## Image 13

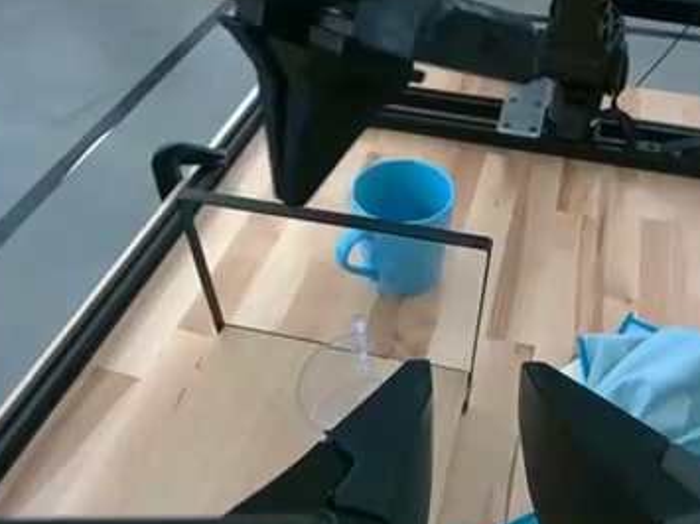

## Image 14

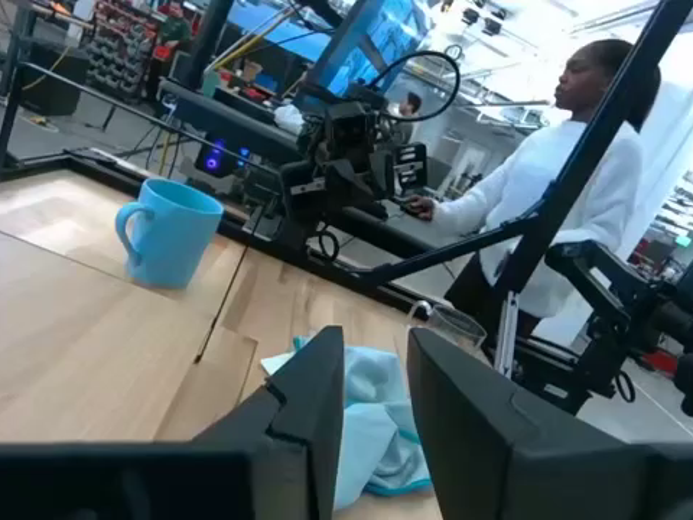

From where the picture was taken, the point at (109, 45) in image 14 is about 3.147 m away.
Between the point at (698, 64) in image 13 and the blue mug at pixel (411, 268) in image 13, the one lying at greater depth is the point at (698, 64) in image 13.
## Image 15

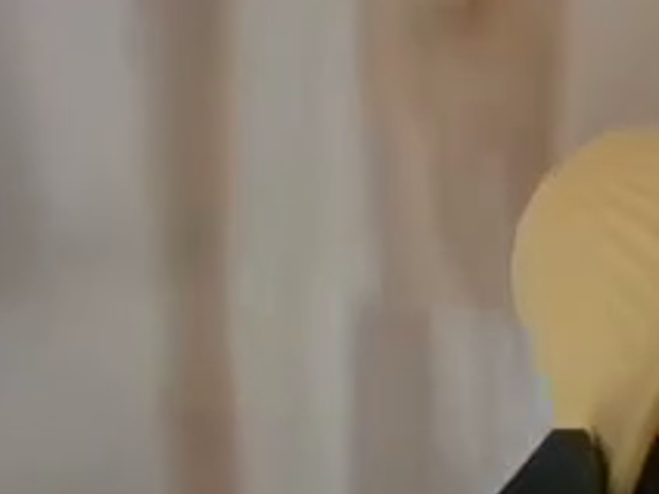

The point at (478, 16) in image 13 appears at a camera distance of 0.189 m.
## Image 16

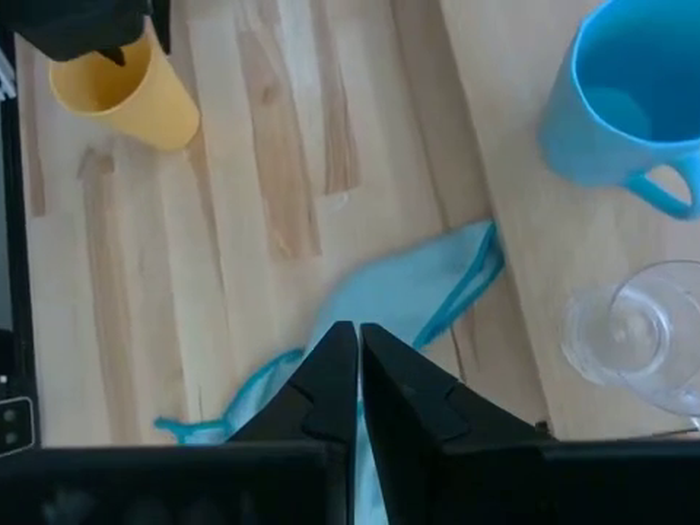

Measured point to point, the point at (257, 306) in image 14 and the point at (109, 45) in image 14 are 3.465 m apart.
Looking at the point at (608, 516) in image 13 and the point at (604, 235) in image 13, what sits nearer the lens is the point at (608, 516) in image 13.
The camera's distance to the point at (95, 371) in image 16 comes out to 0.401 m.
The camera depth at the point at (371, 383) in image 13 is 0.467 m.
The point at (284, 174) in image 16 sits 0.404 m from the camera.
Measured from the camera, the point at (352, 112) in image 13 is 0.267 m away.
